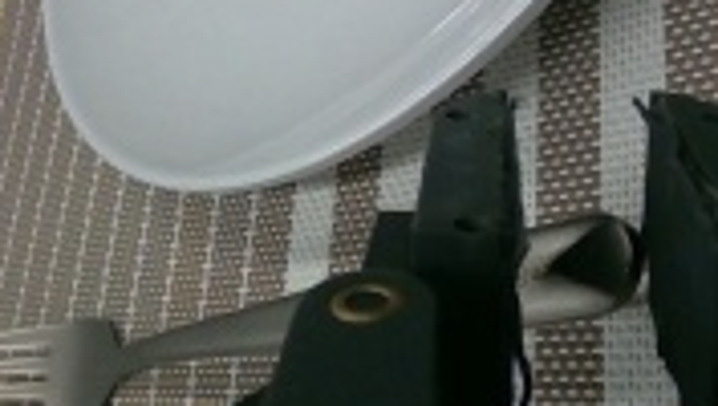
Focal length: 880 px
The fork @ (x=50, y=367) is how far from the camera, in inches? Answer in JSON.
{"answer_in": 8.7}
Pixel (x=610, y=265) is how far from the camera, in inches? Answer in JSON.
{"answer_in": 3.7}
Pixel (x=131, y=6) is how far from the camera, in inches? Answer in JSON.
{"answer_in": 8.8}
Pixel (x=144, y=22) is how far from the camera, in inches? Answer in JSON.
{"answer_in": 8.6}
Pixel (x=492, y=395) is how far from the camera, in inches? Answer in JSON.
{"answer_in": 2.9}
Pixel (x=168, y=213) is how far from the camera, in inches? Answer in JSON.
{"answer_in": 8.2}
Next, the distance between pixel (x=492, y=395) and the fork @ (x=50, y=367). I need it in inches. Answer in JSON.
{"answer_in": 6.7}
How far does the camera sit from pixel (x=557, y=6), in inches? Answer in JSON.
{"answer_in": 5.6}
